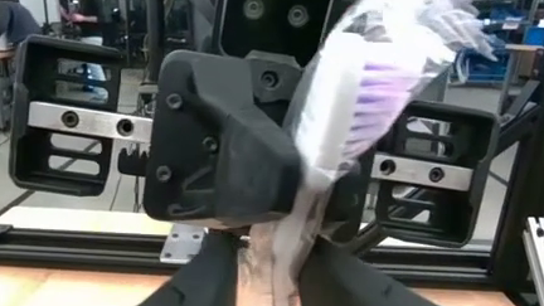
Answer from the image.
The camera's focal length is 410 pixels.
Query: Could you check if the wrapped toothbrush is closer to the camera than 20 cm? True or false? Not visible? Then just say "unknown".
Result: true
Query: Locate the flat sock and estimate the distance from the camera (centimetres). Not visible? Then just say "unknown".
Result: unknown
Query: Measure how far the surface at (309, 155) and the surface at (499, 19) are from each other. (in centimetres) Reply in plain English.
Result: My estimate is 609.0 cm.
Query: Depth to the surface at (297, 38), please. (in centimetres) Reply in plain English.
Result: Depth: 17.3 cm.
